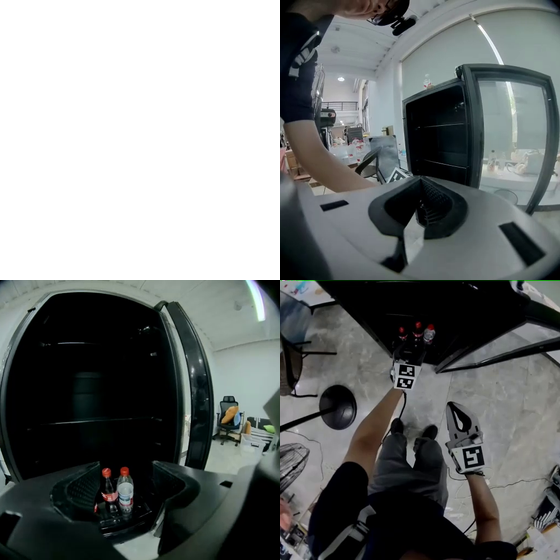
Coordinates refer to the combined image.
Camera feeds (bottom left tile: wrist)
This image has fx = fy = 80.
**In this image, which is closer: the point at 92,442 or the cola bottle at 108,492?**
the cola bottle at 108,492

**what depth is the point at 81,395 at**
32.9 cm

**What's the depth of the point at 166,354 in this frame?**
18.2 cm

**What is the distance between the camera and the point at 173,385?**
18.5 cm

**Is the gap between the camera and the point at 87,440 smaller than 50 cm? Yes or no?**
yes

